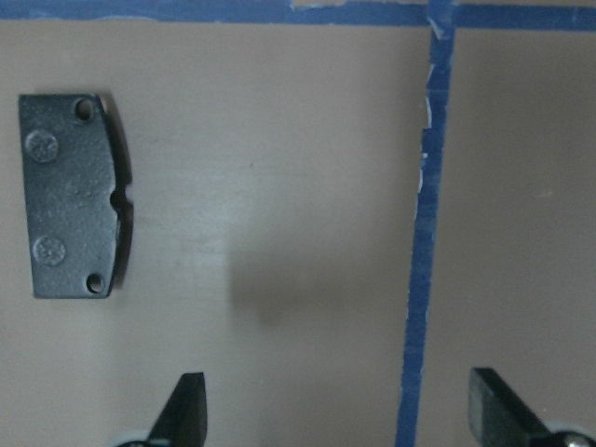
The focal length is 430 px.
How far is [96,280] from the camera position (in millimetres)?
195

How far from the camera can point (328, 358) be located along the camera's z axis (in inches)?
8.05

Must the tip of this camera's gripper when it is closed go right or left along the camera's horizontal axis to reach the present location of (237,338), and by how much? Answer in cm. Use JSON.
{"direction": "left", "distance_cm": 4.2}

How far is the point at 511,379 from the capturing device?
205 mm

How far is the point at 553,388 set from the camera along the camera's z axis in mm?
205

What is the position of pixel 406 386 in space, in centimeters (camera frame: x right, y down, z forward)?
(5.1, 7.7, 20.6)

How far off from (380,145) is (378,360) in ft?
0.328

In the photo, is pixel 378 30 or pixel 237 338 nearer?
pixel 378 30

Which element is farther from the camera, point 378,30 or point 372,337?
point 372,337

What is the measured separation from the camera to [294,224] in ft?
0.639

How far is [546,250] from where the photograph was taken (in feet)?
0.639

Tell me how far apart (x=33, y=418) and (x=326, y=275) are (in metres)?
0.162

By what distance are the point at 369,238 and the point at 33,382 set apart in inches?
6.95

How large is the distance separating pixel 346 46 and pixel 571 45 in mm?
94

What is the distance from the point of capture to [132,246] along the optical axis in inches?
7.79

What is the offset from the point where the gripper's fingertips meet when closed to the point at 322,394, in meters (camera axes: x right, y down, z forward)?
(-0.002, 0.024, 0.047)

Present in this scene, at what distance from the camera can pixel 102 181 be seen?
0.605 ft

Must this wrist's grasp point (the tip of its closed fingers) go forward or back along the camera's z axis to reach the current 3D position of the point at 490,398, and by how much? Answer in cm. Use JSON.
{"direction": "back", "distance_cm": 3.2}

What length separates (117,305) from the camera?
0.665ft

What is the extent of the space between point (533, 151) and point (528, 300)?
6.8 cm

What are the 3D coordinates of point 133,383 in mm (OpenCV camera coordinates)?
(-81, 76, 209)

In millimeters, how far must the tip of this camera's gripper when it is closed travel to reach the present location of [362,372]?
50

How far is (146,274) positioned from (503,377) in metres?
0.175

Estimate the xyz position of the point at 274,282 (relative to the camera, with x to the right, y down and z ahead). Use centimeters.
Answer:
(-1.2, 2.6, 19.9)
